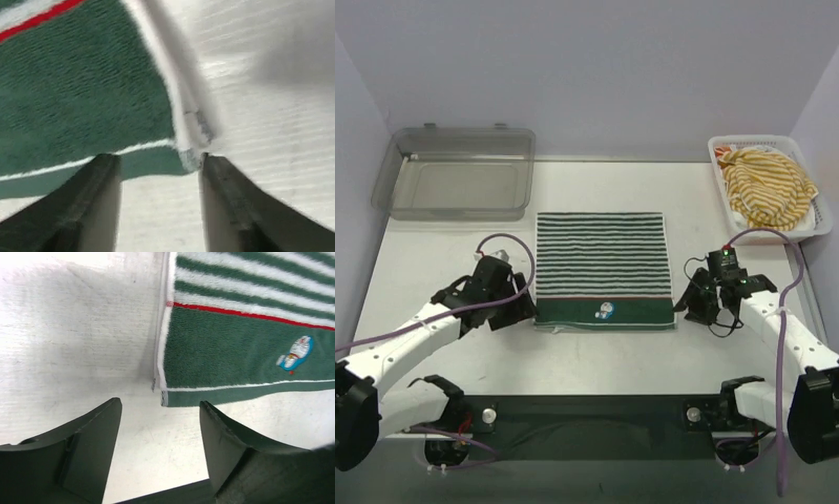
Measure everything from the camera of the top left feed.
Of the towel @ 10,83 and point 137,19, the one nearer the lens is point 137,19.
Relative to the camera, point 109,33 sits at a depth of 17.3 centimeters.
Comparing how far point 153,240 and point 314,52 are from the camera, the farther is point 153,240.
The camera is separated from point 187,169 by 20.5 centimeters.
